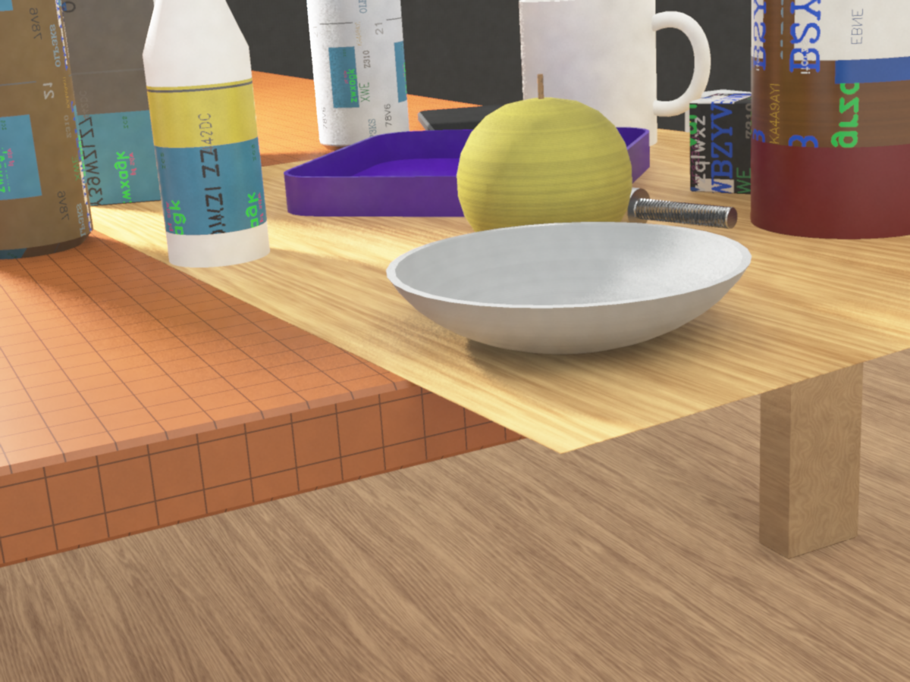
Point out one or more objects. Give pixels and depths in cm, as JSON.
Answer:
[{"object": "bolt", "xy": [677, 212], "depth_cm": 57.9}]

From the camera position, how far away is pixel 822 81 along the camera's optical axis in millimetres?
538

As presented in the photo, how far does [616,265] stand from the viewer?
48.4 centimetres

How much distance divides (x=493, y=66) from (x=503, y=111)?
12.811 ft

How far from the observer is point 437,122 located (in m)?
0.971

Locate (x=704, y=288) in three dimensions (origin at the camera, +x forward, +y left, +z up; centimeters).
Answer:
(39.2, -7.7, 1.6)

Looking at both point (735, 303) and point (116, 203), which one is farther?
point (116, 203)

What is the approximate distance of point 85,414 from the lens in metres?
0.392

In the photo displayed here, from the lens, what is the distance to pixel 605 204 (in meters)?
0.518

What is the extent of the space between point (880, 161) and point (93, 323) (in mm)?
332

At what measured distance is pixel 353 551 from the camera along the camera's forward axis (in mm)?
2290

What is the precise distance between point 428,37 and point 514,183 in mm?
3838

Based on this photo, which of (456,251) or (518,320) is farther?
(456,251)

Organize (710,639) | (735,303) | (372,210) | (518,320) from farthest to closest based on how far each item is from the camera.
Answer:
(710,639), (372,210), (735,303), (518,320)

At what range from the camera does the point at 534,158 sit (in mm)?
507

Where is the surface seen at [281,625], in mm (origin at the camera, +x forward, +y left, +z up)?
(2046, 279, -458)

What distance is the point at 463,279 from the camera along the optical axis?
0.475m

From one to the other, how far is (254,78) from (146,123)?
2.841ft
